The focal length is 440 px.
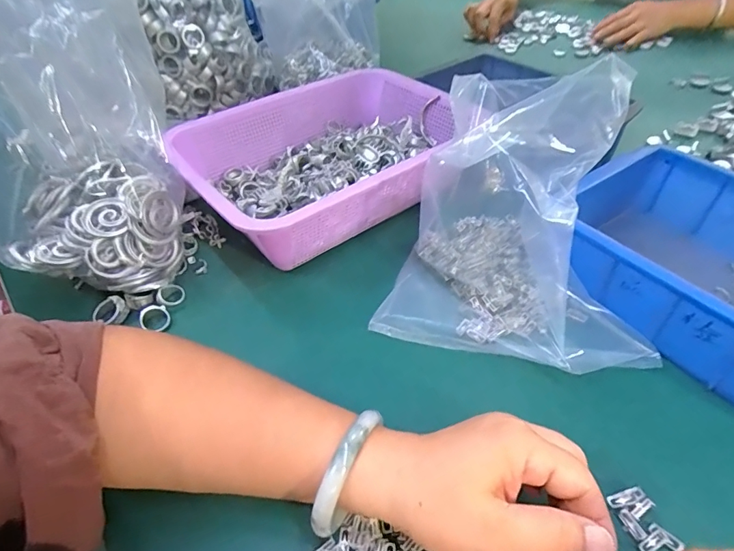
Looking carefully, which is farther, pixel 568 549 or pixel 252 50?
pixel 252 50

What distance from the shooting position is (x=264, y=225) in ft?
1.081

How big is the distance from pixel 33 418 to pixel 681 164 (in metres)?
0.525

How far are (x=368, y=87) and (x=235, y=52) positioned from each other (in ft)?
0.557

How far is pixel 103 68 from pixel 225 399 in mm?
269

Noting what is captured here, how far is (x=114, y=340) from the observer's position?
262 millimetres

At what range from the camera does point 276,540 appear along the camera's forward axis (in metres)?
0.252

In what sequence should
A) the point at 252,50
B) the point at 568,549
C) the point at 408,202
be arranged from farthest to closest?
1. the point at 252,50
2. the point at 408,202
3. the point at 568,549

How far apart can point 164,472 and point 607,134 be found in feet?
1.206

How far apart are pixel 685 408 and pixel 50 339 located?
40.2cm

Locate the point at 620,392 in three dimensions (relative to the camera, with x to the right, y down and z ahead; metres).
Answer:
(0.182, 0.083, 0.314)

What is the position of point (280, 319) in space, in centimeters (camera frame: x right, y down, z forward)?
(-7.3, 3.7, 37.0)

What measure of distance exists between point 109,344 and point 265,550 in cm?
14.9

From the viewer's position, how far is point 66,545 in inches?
9.17

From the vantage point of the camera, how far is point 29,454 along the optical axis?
198 mm

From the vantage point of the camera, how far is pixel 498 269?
377 mm

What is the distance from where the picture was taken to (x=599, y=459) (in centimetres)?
28.1

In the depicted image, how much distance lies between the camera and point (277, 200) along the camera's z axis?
0.434 m

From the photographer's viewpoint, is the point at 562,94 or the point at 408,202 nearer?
the point at 562,94

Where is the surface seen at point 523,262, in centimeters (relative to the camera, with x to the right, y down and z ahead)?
(13.4, -1.1, 37.5)

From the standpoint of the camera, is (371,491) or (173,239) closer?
(371,491)

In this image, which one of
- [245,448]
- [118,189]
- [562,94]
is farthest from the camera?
[118,189]

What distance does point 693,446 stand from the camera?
288 mm
